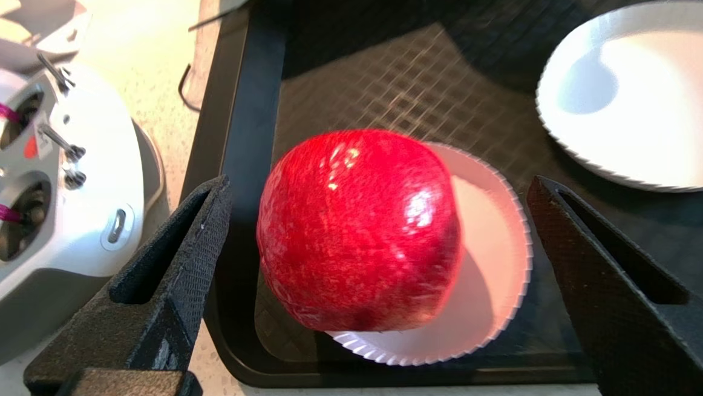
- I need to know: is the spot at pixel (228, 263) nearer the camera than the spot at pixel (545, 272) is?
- no
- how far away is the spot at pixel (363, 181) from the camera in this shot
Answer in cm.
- 12.5 centimetres
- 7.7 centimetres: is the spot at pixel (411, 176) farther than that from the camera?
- yes
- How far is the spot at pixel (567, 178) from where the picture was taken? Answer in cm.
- 17.9 centimetres
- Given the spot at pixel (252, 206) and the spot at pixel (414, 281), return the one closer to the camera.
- the spot at pixel (414, 281)
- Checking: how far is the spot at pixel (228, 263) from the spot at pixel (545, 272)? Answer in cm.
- 15.6 centimetres
